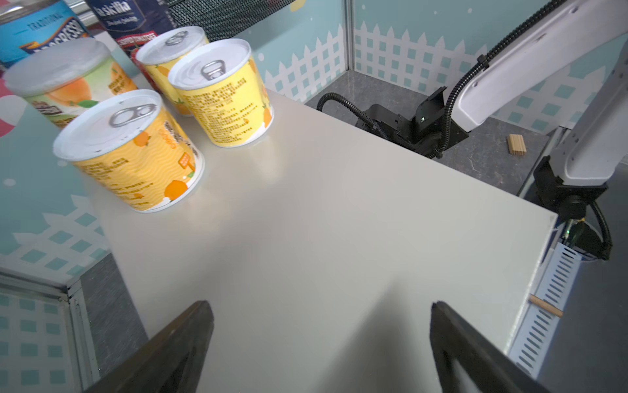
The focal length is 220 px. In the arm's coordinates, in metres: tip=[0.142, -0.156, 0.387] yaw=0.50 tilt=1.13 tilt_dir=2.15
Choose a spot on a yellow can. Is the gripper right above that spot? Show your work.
Yellow can: pixel (125, 142)
Spot straight below the gripper: (326, 328)
Gap right in the image ≈ -0.124 m
Gap up in the image ≈ 0.095 m
Image right, in the arm's axes = (cos(yaw), sin(yaw)) = (cos(0.50), sin(0.50)) = (0.878, 0.479)
Image up, in the arm's axes = (-sin(yaw), cos(yaw)) = (-0.479, 0.878)
Move = gap right × image right + gap up × image up = -0.124 × (0.878, 0.479) + 0.095 × (-0.479, 0.878) = (-0.154, 0.024) m
New position = tip + move = (0.142, -0.156) + (-0.154, 0.024) = (-0.012, -0.132) m
Distance to move = √((-0.154)² + 0.024²) = 0.156 m
Lined up (within 0.02 m)? 0.156 ≥ 0.02, so no
